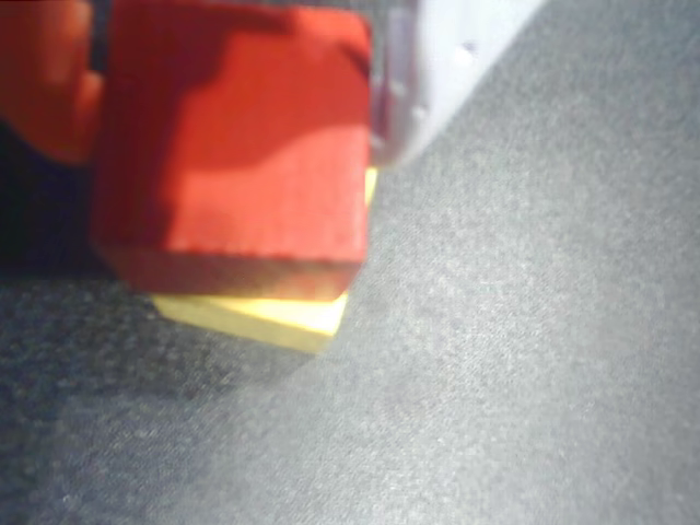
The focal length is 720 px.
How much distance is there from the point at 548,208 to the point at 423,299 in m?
0.033

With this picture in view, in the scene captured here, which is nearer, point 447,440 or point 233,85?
point 233,85

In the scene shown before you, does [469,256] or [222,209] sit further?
[469,256]

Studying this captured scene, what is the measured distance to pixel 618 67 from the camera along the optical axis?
0.159 metres

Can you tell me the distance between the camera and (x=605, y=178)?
6.01 inches

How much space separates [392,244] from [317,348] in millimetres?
27

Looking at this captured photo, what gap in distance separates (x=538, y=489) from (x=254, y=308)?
66mm

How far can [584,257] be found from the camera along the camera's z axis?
0.148 m

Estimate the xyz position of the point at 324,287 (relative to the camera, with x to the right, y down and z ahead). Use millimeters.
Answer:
(-8, 4, 108)

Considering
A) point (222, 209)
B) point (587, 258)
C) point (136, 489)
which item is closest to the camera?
point (222, 209)

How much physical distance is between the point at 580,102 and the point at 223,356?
0.306 feet

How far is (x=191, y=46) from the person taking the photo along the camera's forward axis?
95 mm

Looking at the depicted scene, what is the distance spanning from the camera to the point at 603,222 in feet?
0.493

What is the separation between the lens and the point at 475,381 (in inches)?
5.48

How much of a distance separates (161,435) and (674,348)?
0.104 metres

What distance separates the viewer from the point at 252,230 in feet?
0.304

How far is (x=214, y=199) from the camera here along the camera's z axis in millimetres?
92

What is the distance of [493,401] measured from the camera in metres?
0.139

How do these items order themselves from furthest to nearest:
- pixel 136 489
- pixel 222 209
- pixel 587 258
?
pixel 587 258
pixel 136 489
pixel 222 209

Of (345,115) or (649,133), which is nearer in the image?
(345,115)

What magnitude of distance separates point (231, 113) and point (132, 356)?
59mm

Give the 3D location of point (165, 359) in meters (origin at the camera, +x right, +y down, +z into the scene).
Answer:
(-0.039, 0.019, 0.132)

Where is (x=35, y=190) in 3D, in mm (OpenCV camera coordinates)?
(-66, -13, 136)
